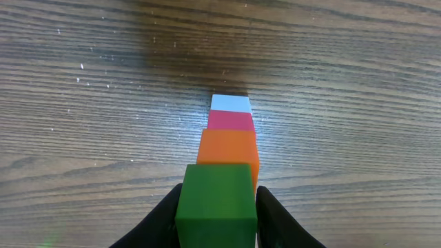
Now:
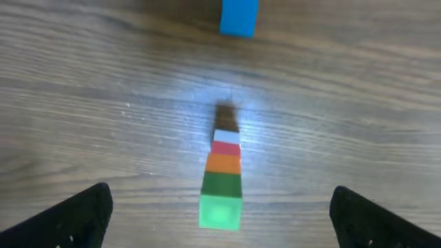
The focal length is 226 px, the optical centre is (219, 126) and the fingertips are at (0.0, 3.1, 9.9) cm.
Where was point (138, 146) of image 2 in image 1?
[108, 125]
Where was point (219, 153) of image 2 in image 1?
[221, 127]
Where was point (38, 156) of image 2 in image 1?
out of view
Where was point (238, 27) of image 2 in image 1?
out of view
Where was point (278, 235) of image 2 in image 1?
[302, 223]
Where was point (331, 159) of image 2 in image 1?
[377, 126]
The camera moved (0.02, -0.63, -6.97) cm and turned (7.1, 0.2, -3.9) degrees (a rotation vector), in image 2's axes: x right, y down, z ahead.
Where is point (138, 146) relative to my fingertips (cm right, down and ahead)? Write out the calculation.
Same point in image 1: (108, 125)
Lens distortion: small
Corrected for the turn = (108, 125) rotated by (-7.1, -0.2, 3.9) degrees = (106, 145)
Shift in x = 106 - 138 = -32 px
Pixels from centre = 106 - 219 = -113 px
Depth = (focal length * move right - pixels from centre * move ahead) / shift = (226 * 0.02 - (-113) * (-6.97)) / (-32) = (4.52 - 787.61) / (-32) = -783.09 / (-32) = 24.5 cm
Right of the camera = (x - centre x) * depth / focal length = (138 - 219) * 24.5 / 226 = -8.8 cm
Down from the camera = (y - centre y) * depth / focal length = (146 - 126) * 24.5 / 226 = 2.2 cm
From the fingertips = (right, down, depth) - fingertips = (-8.8, 2.2, 24.5) - (0.0, 3.1, 9.9) = (-8.8, -0.9, 14.6) cm
Between the fingers? no
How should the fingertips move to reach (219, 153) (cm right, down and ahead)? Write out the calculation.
Same point in image 1: (221, 127)
Lens distortion: small
Corrected for the turn = (221, 127) rotated by (-7.1, -0.2, 3.9) degrees = (219, 155)
Shift in y = 155 - 153 = 2 px, too small to triangulate
Depth by eye ≈ 18.3 cm
Right of the camera = (x - centre x) * depth / focal length = (219 - 219) * 18.3 / 226 = 0.0 cm
Down from the camera = (y - centre y) * depth / focal length = (153 - 126) * 18.3 / 226 = 2.2 cm
From the fingertips = (right, down, depth) - fingertips = (0.0, 2.2, 18.3) - (0.0, 3.1, 9.9) = (0.0, -0.9, 8.4) cm
Between the fingers? no
